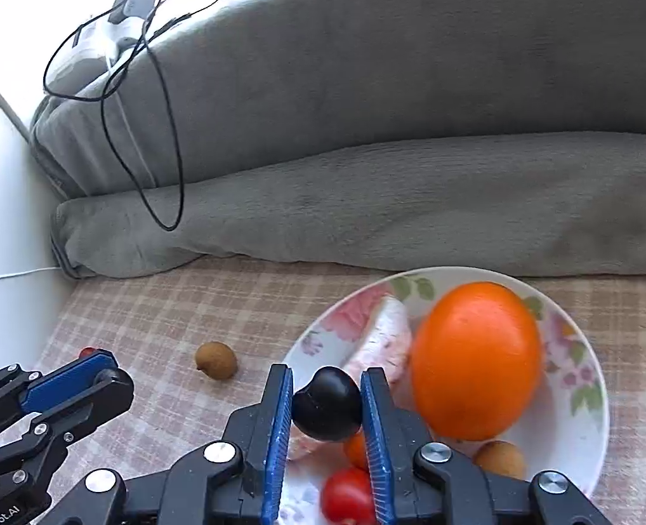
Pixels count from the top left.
The distance of the surface at (478, 502) from the flowered white plate seen at (589, 418) is about 0.124m.
The estimated depth of the surface at (452, 405) from the camera is 0.153m.
distance from the surface at (452, 405) to the surface at (318, 425) is roughly 0.070m
Measured from the camera, the flowered white plate seen at (589, 418) is 0.139m away.
The vector from the surface at (594, 365) to the surface at (26, 305) has a length of 0.591m.
From where the picture was taken, the surface at (516, 353) is about 0.147m away.
